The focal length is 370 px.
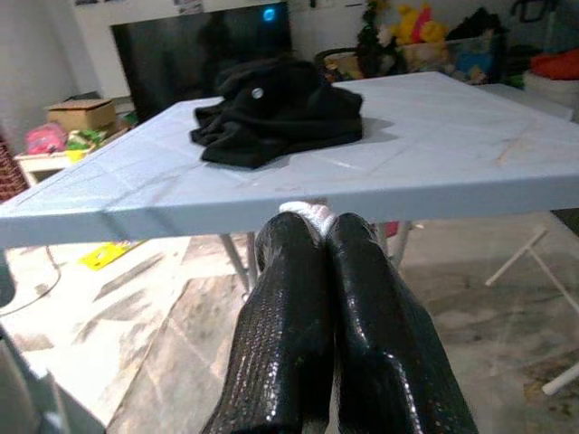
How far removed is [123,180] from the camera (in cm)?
48.4

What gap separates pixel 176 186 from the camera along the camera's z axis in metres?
0.439

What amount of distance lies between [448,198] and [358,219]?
332 millimetres

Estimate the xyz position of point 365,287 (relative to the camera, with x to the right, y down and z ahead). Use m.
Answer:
(0.013, 0.013, 0.064)

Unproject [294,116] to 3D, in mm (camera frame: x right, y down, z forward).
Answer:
(7, -134, 511)

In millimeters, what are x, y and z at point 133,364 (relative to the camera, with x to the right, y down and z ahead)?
(-468, 460, 1094)

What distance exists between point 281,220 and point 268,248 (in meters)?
0.011

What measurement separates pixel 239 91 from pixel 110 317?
1063mm

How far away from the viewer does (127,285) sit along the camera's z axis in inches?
55.91

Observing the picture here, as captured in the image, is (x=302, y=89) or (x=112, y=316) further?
(x=112, y=316)

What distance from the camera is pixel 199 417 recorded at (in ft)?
3.052

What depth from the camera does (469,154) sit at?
1.441ft

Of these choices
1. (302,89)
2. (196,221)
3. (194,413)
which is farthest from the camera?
(194,413)

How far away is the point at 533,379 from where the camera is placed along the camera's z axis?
35.03 inches

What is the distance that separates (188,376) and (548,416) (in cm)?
89.9

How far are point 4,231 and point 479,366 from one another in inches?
40.65

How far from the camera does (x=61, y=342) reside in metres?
1.202

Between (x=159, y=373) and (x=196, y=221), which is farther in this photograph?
(x=159, y=373)

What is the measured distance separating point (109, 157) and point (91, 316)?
0.925 metres

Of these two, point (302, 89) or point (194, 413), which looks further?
point (194, 413)

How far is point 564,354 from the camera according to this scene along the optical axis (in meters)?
0.932

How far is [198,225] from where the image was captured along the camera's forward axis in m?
0.409

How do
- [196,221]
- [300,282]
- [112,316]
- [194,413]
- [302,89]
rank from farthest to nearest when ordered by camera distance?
[112,316], [194,413], [302,89], [196,221], [300,282]
